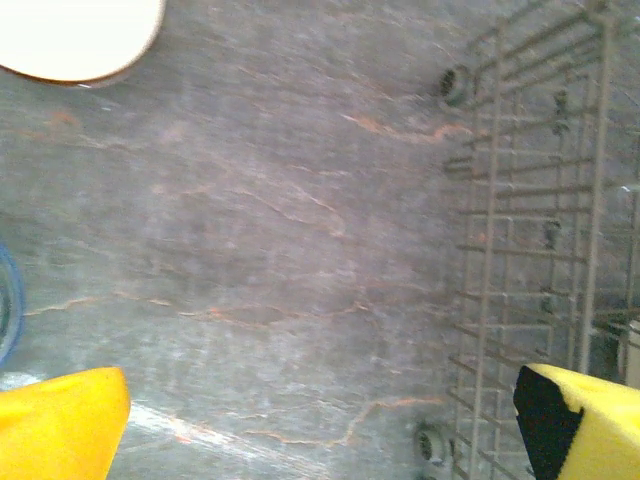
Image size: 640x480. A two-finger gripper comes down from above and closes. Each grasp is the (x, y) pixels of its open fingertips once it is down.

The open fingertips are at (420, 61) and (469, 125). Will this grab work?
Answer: Yes

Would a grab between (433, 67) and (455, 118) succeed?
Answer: Yes

